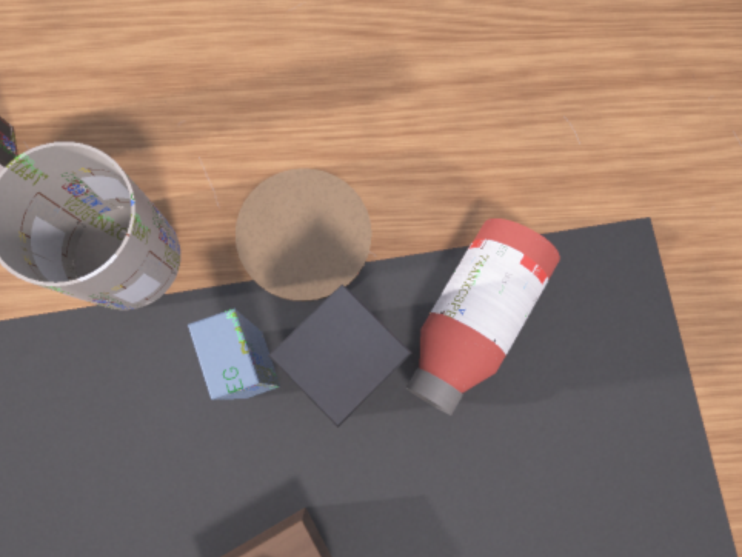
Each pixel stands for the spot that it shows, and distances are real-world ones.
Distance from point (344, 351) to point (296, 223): 0.140 m
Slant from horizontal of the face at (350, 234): 0 deg
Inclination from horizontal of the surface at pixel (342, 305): 0 deg
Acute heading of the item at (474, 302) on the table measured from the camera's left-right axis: 59 deg
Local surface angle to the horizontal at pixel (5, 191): 90 deg
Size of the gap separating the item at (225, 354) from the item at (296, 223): 0.025 m
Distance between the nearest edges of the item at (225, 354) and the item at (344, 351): 0.008 m
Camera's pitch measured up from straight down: 12 deg
